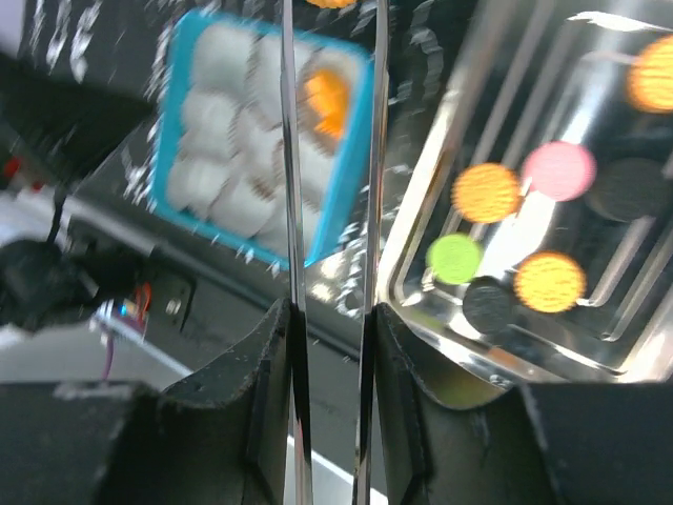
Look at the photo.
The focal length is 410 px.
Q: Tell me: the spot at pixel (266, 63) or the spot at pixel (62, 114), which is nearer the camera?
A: The spot at pixel (62, 114).
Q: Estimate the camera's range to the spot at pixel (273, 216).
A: 15.2 inches.
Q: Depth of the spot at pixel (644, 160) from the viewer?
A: 11.4 inches.
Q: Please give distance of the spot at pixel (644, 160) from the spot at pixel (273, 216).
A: 11.6 inches.
